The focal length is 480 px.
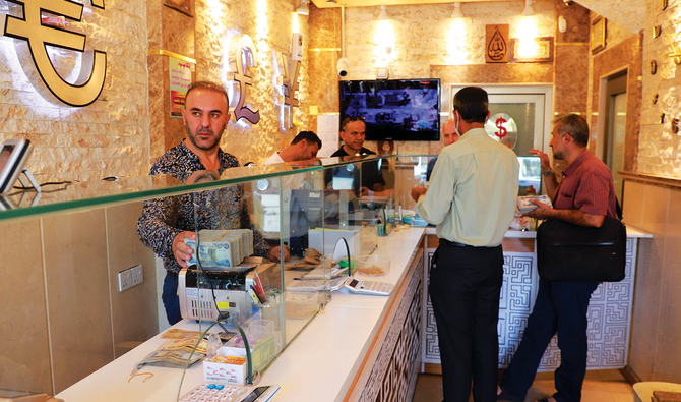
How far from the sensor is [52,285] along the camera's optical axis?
219cm

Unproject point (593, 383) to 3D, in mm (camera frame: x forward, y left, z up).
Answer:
(3316, -1754, -1263)

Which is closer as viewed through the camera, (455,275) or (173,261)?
(173,261)

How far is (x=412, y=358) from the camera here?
294cm

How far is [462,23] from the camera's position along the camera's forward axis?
241 inches

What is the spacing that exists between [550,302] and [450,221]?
1001mm

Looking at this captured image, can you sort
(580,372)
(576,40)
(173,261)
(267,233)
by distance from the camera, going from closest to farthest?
(267,233) → (173,261) → (580,372) → (576,40)

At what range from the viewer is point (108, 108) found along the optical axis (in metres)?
2.74

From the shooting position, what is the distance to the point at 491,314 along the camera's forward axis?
2.54 metres

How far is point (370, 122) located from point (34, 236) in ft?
15.5

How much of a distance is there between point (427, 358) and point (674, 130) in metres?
2.29

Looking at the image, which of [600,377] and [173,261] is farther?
[600,377]

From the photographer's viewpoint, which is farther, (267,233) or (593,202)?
(593,202)

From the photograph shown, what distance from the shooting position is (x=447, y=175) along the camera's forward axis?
7.68ft

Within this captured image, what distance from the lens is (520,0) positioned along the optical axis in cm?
596

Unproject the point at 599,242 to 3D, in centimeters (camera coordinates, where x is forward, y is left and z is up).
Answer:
(273, -148, -24)

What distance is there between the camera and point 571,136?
2803 mm

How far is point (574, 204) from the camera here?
109 inches

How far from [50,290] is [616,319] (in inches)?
139

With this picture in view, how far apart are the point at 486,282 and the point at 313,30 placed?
16.0 ft

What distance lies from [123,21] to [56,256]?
145cm

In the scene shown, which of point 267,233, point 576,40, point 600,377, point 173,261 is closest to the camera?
point 267,233

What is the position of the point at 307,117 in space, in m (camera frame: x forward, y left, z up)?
(6.50, 0.45, 1.13)
